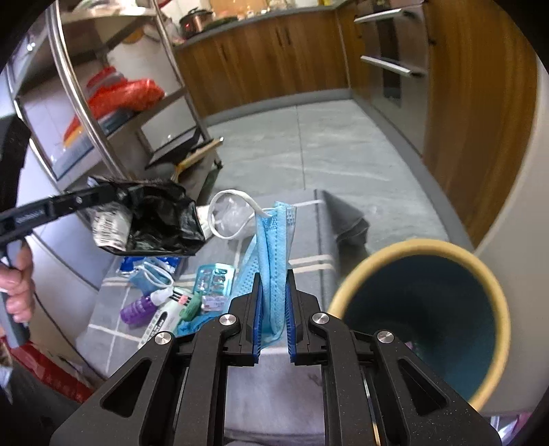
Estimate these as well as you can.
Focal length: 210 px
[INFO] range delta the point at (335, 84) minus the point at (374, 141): 38.8 cm
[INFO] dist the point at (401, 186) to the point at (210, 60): 152.7 cm
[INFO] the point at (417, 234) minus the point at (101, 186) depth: 38.2 cm
